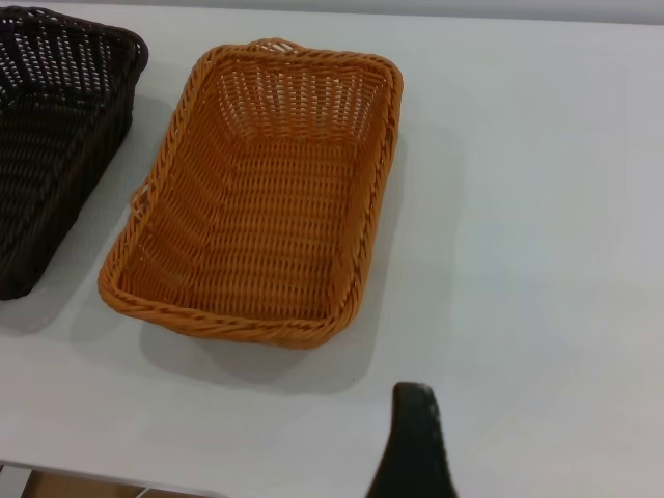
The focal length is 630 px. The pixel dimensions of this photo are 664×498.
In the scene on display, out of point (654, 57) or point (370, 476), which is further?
point (654, 57)

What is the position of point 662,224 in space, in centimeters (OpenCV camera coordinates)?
(28.9, -2.6, 54.8)

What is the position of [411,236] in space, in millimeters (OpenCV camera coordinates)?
(75, -16, 558)

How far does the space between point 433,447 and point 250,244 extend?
0.464 m

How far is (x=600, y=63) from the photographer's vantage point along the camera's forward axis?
654mm

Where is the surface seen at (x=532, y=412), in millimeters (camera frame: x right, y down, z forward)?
(153, 117, 470)

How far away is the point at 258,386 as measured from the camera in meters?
0.494

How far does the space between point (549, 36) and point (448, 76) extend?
12.3 cm

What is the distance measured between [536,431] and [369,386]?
0.125 m

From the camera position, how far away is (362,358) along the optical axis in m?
0.501

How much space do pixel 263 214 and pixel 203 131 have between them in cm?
9.3

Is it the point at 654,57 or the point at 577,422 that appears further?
the point at 654,57

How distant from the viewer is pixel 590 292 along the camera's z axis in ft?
1.700

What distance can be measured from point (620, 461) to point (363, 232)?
0.242 metres

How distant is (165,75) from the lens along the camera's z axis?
0.686 meters

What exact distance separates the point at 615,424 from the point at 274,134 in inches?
15.33

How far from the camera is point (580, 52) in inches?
26.18

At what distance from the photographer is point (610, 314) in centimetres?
50.7

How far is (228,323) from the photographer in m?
0.446

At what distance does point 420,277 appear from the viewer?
0.535 m
